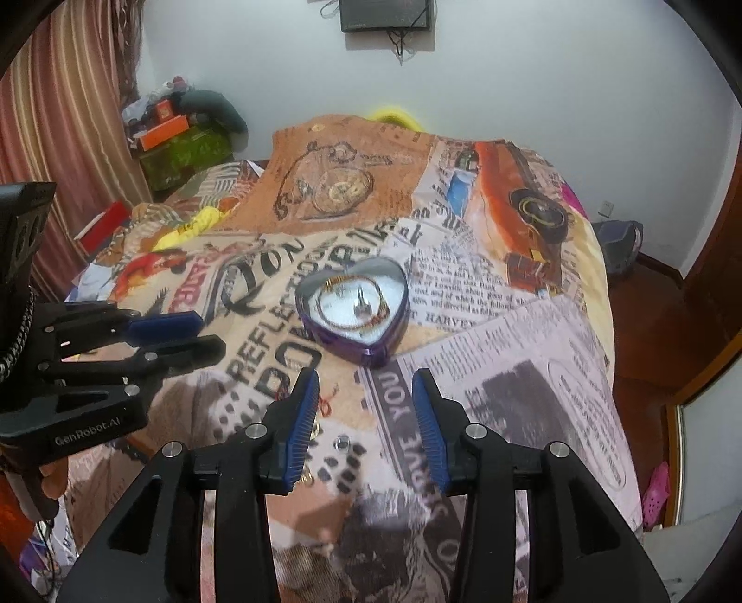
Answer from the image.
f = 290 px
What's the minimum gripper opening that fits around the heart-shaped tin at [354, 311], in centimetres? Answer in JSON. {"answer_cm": 9.0}
